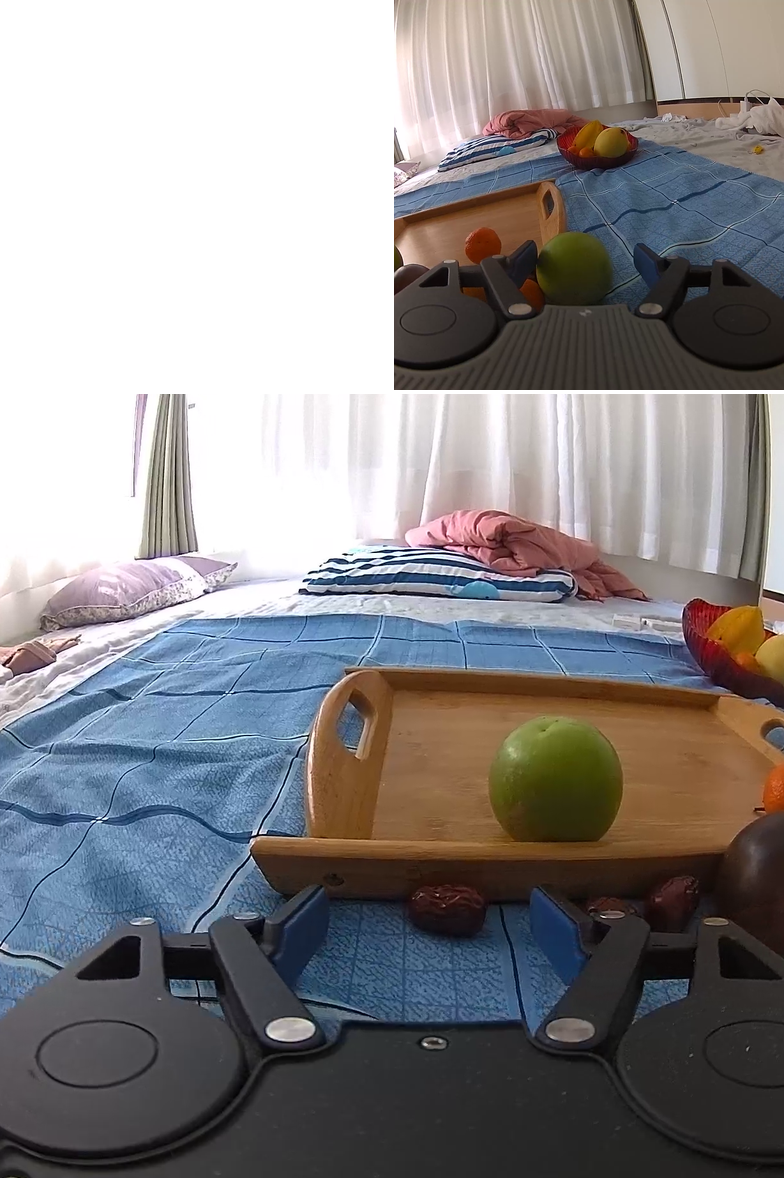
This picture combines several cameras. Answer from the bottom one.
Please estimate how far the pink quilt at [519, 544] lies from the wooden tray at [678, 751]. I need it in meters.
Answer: 0.970 m
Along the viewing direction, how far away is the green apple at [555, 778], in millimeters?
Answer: 175 mm
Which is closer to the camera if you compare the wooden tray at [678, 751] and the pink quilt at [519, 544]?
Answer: the wooden tray
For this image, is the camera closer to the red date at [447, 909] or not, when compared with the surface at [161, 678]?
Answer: yes
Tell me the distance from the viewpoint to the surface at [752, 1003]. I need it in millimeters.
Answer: 53 mm
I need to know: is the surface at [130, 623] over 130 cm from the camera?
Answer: no
